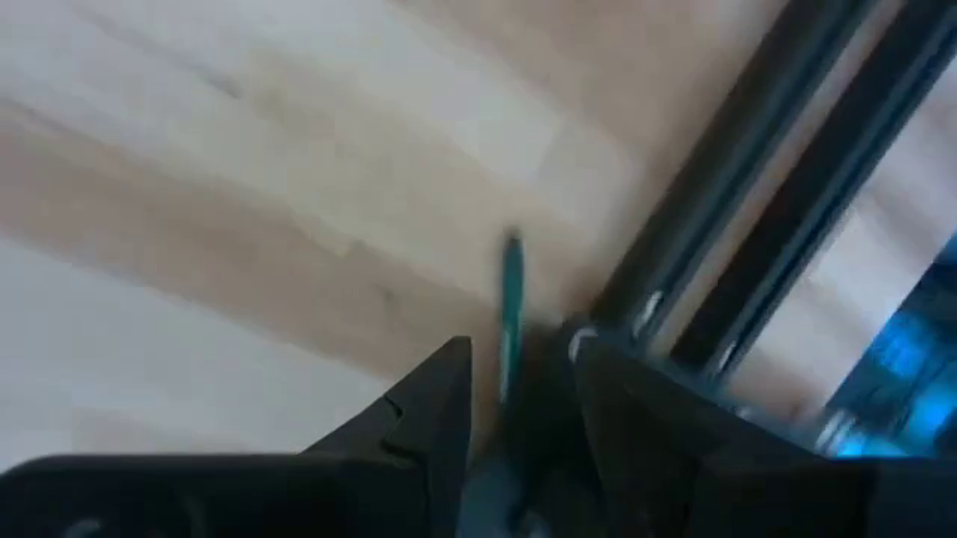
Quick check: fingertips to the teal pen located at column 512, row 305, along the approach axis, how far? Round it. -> 8 centimetres
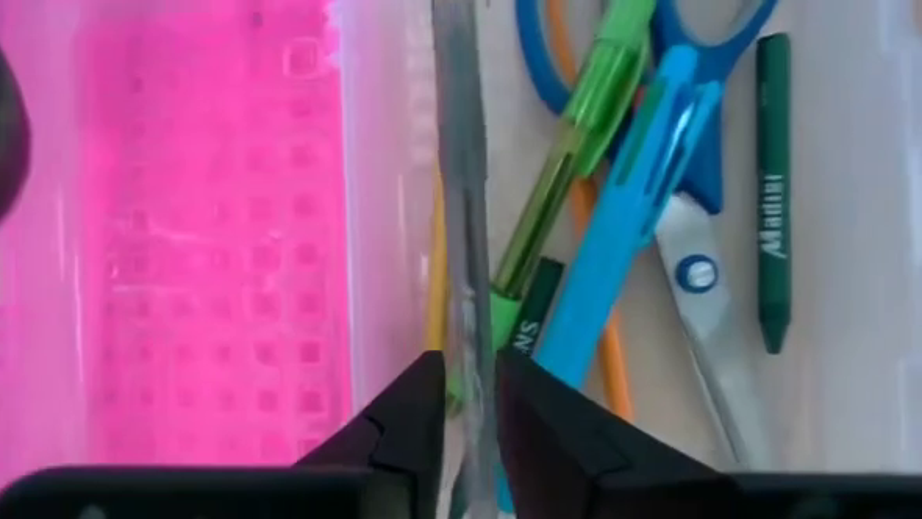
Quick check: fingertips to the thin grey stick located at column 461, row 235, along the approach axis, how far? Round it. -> 5 centimetres
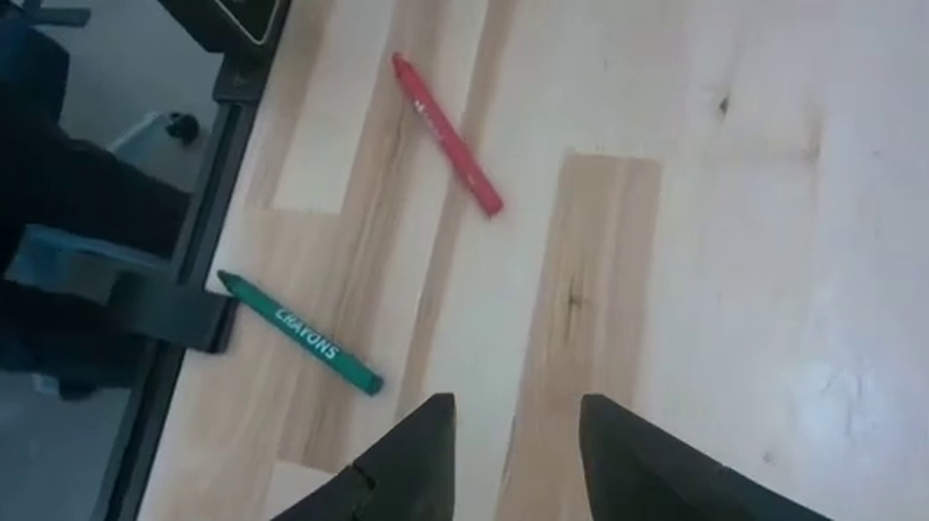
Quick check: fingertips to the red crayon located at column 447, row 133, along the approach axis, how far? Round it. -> 15 centimetres
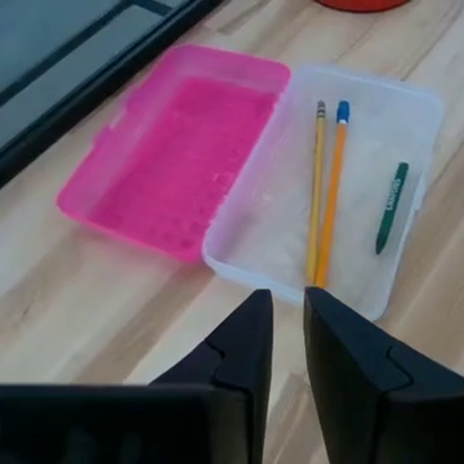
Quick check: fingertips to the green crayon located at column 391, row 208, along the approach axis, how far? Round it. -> 22 centimetres
